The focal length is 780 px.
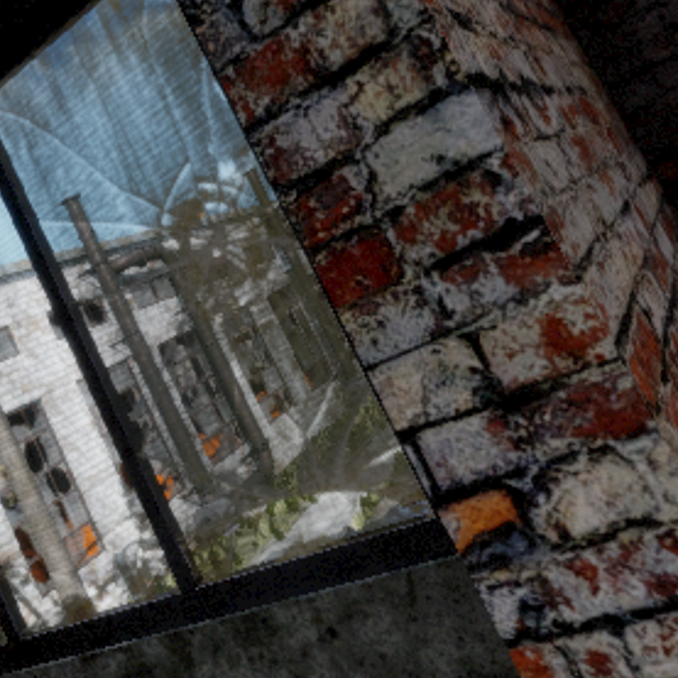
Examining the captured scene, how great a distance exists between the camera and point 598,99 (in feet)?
7.36

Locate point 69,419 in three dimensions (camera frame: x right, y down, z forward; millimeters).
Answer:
(-8803, 2486, 25300)

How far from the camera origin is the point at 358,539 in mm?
1825

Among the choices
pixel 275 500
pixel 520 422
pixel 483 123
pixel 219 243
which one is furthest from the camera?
pixel 219 243

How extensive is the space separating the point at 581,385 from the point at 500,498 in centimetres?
19

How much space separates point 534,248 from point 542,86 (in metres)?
0.60

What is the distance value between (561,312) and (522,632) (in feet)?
1.39

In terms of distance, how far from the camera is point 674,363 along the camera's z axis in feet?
4.16

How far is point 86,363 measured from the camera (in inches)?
78.8

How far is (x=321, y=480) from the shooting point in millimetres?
28094

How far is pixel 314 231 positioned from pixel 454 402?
0.94 feet

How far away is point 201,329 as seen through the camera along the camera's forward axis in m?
31.1

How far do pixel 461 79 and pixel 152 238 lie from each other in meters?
32.3

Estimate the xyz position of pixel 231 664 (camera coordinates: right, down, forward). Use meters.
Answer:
(-0.27, 0.76, 2.03)

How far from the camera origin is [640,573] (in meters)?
1.03

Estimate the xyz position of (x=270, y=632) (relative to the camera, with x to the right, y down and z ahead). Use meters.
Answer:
(-0.17, 0.66, 1.95)

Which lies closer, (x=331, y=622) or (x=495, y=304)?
(x=495, y=304)

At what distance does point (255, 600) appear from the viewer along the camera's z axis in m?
1.97

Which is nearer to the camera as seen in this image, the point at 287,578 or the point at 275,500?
the point at 287,578

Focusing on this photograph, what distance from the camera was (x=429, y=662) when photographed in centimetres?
180

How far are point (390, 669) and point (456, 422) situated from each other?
0.98 m

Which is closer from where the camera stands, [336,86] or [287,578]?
[336,86]

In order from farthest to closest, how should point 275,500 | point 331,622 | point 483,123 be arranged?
point 275,500
point 331,622
point 483,123
